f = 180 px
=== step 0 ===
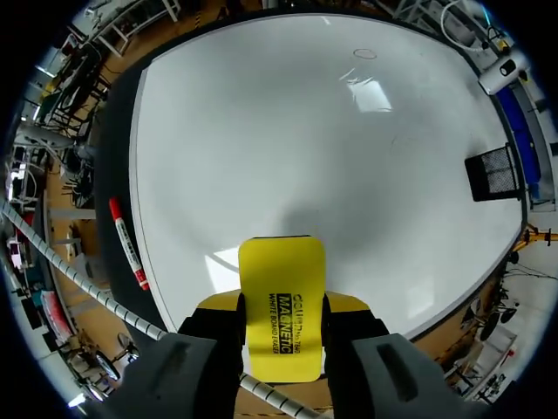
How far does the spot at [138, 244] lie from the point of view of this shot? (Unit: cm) 18.6 centimeters
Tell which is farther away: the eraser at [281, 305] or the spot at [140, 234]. The spot at [140, 234]
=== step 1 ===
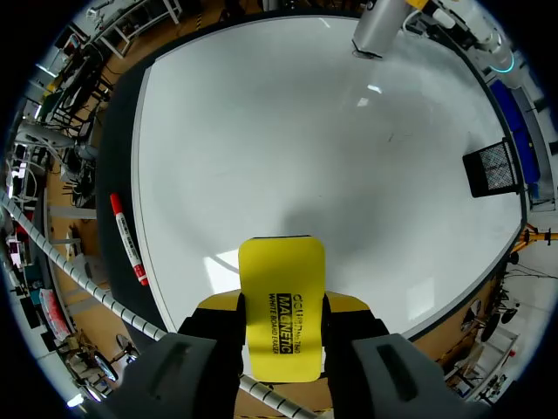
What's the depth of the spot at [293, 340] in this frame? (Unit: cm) 8.9 centimeters
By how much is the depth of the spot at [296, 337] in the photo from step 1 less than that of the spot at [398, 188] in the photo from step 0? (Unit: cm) 8.9 centimeters
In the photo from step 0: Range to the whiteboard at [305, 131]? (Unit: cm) 18.3 centimeters
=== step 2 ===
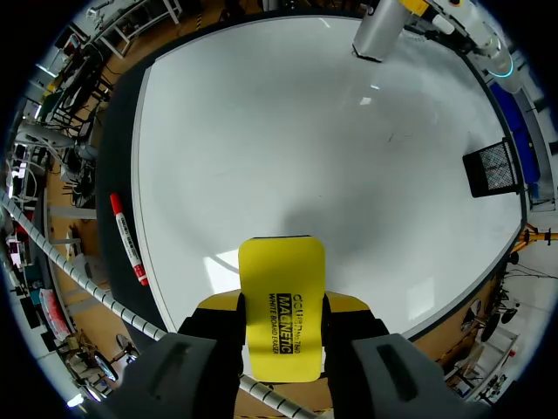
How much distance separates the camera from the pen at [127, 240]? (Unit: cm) 18.4 centimeters
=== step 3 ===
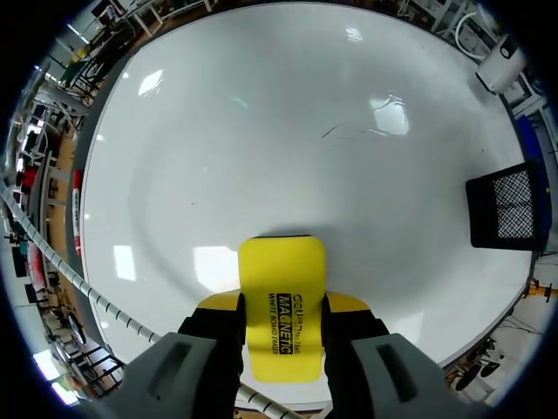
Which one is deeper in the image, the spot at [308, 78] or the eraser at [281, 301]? The spot at [308, 78]
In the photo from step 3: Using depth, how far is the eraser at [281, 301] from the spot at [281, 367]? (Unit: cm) 4.9 centimeters
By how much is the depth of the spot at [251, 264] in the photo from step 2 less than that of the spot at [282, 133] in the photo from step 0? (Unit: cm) 9.0 centimeters
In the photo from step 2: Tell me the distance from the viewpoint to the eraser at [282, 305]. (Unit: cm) 9.0 centimeters
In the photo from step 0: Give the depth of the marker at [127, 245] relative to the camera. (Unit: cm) 18.3 centimeters
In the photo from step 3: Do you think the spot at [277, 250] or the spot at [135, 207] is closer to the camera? The spot at [277, 250]
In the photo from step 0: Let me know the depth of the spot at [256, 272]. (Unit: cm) 9.2 centimeters
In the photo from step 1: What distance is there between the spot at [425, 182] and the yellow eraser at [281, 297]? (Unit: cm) 21.8 centimeters
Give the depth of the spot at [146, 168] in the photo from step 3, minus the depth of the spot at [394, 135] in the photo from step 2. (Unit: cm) -4.7 centimeters
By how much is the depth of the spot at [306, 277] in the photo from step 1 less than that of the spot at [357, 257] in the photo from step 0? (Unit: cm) 8.3 centimeters
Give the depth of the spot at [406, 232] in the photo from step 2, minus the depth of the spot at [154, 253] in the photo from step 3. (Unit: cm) 4.9 centimeters
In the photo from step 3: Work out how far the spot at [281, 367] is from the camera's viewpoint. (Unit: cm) 8.4 centimeters
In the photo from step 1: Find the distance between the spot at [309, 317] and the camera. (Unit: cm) 9.1 centimeters
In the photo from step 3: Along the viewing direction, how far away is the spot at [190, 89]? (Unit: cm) 14.3 centimeters
